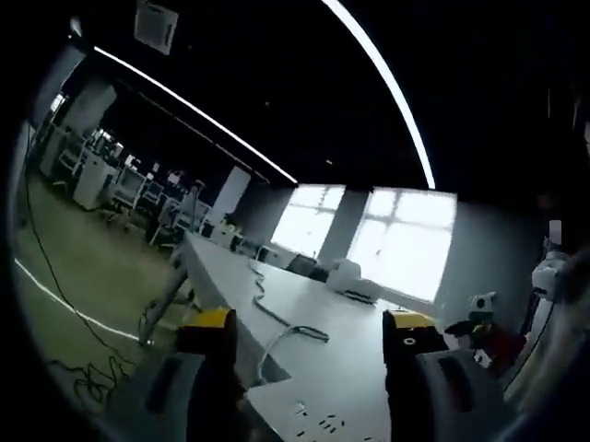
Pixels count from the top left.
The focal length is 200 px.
is point column 346, row 231 further away than 800 centimetres from cam -> no
camera to point column 383, row 368 distance pls -> approx. 25.1 centimetres
Find the distance between point column 208, row 287 and the camera. -> approx. 43.2 centimetres
Which of point column 339, row 373 or point column 386, row 268 is the shorter distance from the camera? -> point column 339, row 373
How far is point column 401, row 249 from where the picture was taken? -> approx. 286.1 centimetres
Report the depth value at point column 277, row 333. -> approx. 29.8 centimetres
